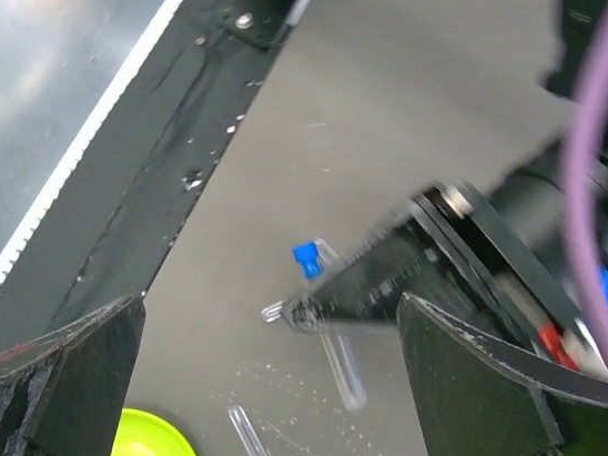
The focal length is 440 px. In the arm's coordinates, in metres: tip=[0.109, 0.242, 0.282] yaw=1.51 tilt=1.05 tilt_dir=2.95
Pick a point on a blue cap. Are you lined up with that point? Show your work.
Blue cap: pixel (306, 255)
Spot straight below the gripper: (212, 317)
Error right in the image ≈ 0.031 m
Error up in the image ≈ 0.029 m
Image right, in the arm's axes = (cos(yaw), sin(yaw)) = (cos(1.51), sin(1.51)) = (0.061, 0.998)
Image up, in the arm's axes = (-sin(yaw), cos(yaw)) = (-0.998, 0.061)
Move = error right * image right + error up * image up = 0.031 * (0.061, 0.998) + 0.029 * (-0.998, 0.061) = (-0.027, 0.033) m
Target = tip + move = (0.109, 0.242) + (-0.027, 0.033) = (0.082, 0.275) m
Length of the move = sqrt((-0.027)^2 + 0.033^2) = 0.043 m
Lined up (within 0.02 m)? 0.043 >= 0.02, so no
